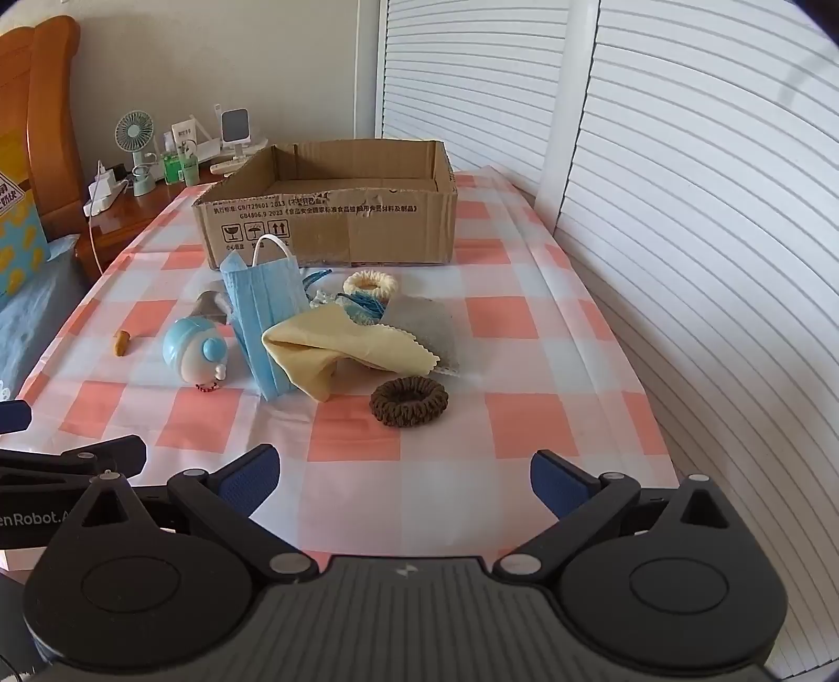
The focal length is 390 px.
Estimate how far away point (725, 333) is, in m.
0.309
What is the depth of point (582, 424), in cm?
24.6
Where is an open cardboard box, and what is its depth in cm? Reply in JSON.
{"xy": [336, 210], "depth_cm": 33.0}
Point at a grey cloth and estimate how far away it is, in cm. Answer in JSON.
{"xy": [425, 326], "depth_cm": 27.6}
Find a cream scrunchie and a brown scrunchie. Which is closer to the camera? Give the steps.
Cream scrunchie: at (371, 284), depth: about 35.0 cm
Brown scrunchie: at (409, 402), depth: about 24.8 cm
Compare the depths: 24.8 < 35.0
Closer: brown scrunchie
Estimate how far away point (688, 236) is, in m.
0.321
